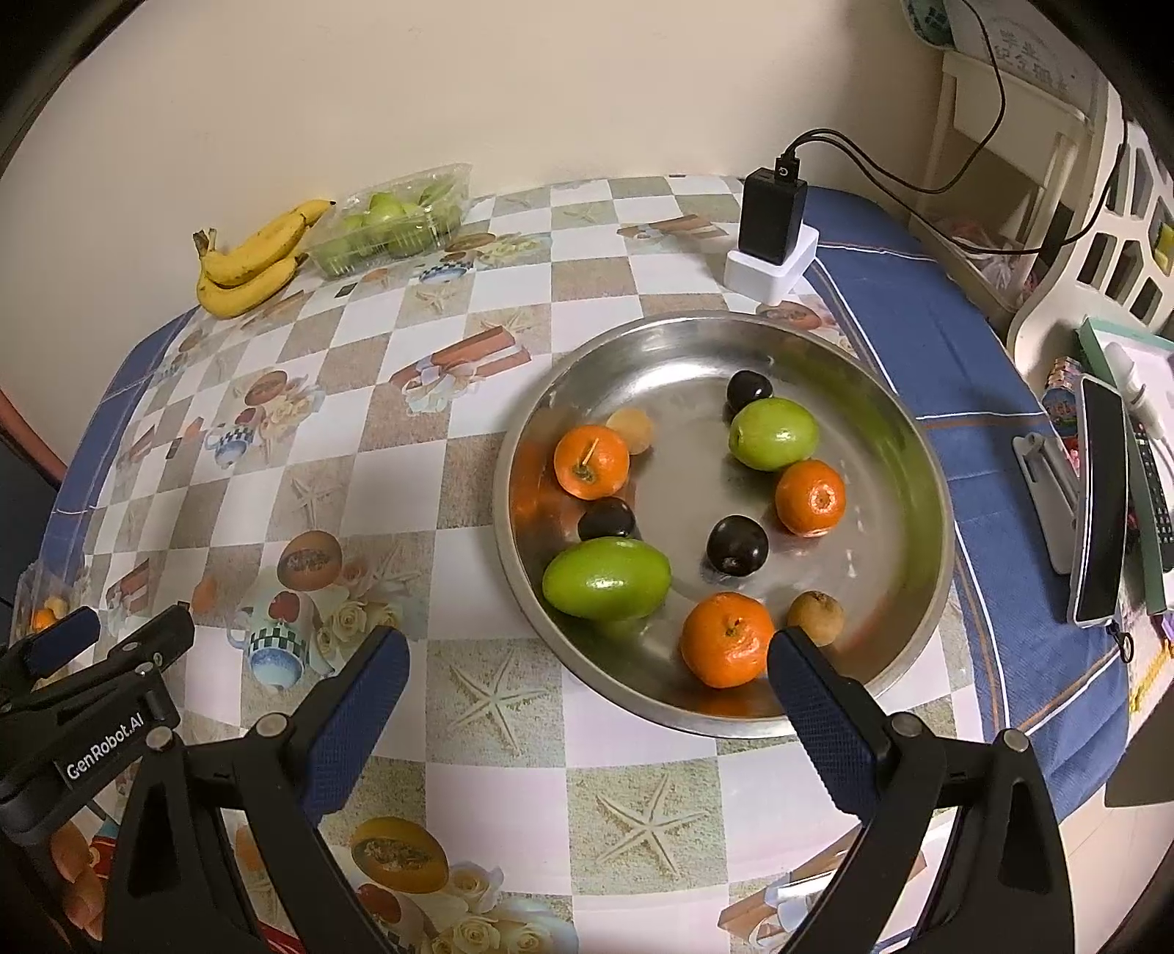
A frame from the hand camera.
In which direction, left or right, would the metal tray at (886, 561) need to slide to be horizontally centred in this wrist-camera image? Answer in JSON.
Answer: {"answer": "left"}
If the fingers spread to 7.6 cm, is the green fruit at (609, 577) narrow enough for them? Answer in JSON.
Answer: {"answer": true}
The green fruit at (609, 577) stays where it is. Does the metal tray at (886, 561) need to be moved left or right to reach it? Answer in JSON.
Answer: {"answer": "left"}
